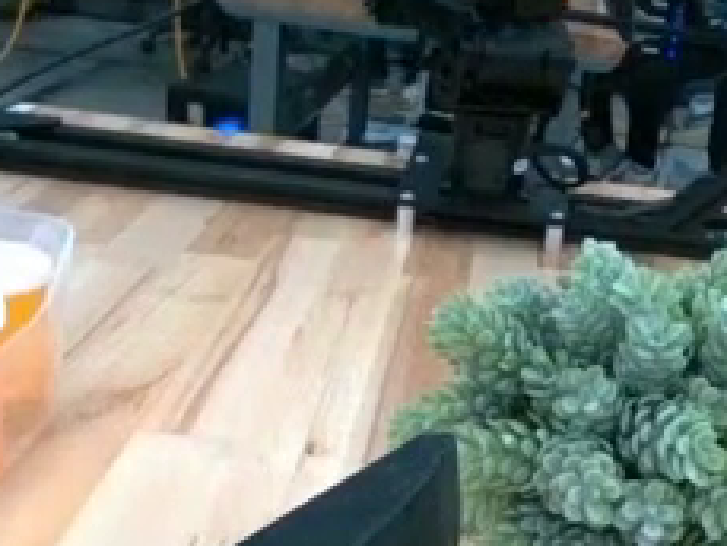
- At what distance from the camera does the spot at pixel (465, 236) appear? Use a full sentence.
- The spot at pixel (465, 236) is at a depth of 731 mm.
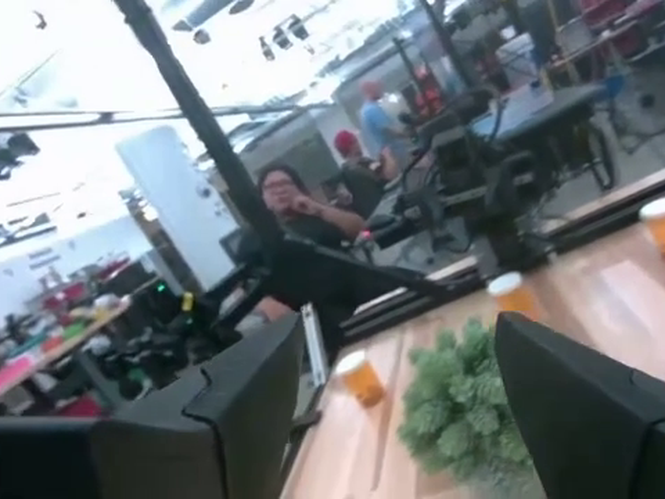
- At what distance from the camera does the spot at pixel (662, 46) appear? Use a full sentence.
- The spot at pixel (662, 46) is at a depth of 3468 mm.
